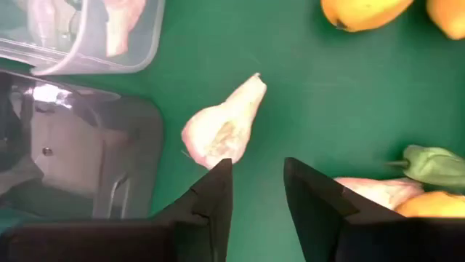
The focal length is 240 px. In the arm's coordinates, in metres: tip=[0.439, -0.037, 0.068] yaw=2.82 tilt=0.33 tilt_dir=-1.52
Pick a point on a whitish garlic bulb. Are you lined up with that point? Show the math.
Whitish garlic bulb: pixel (221, 132)
Going straight down, the gripper lands at: (256, 151)
Gap right in the picture ≈ -0.021 m
Gap up in the picture ≈ 0.016 m
Picture right, in the arm's axes = (cos(yaw), sin(yaw)) = (cos(2.82), sin(2.82)) = (-0.949, 0.316)
Picture up, in the arm's axes = (-sin(yaw), cos(yaw)) = (-0.316, -0.949)
Move = gap right * picture right + gap up * picture up = -0.021 * (-0.949, 0.316) + 0.016 * (-0.316, -0.949) = (0.015, -0.022) m
New position = tip + move = (0.439, -0.037) + (0.015, -0.022) = (0.454, -0.059) m
Distance to move = sqrt(0.015^2 + (-0.022)^2) = 0.027 m
Lined up (within 0.02 m)? 0.027 >= 0.02, so no
